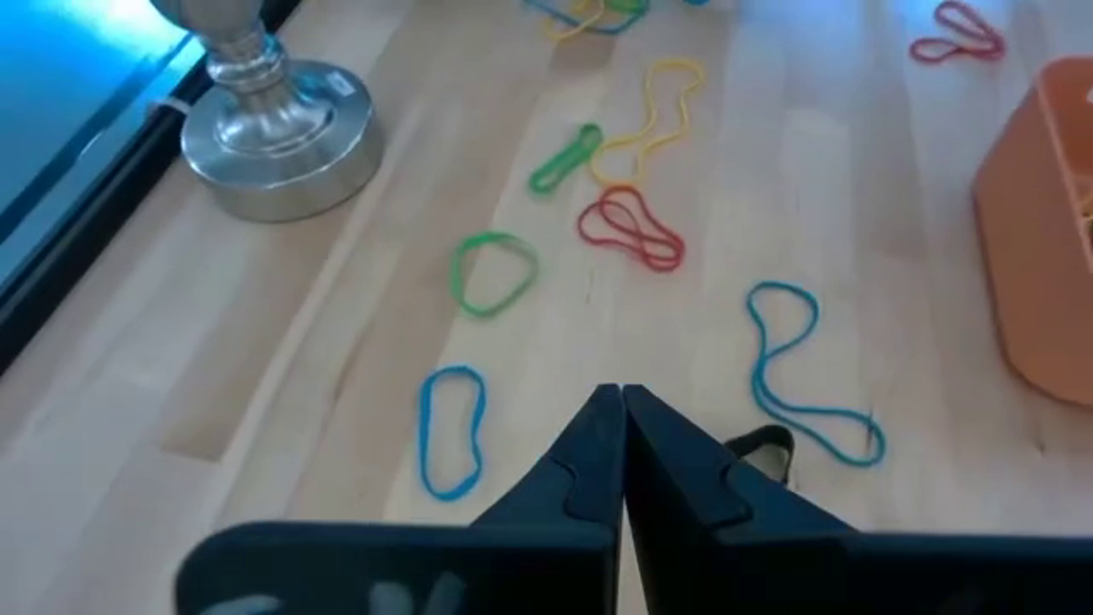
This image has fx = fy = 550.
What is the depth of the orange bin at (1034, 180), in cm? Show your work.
True size ≈ 16.9 cm
Edge pixels: (1033, 87), (1033, 383)
Apparent size = 383 − 87 = 296 px
Depth = focal length × true size ÷ apparent size = 550 × 16.9 ÷ 296 = 31.4 cm
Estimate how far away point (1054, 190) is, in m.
0.281
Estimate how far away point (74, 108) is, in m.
0.408
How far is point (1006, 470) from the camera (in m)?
0.282
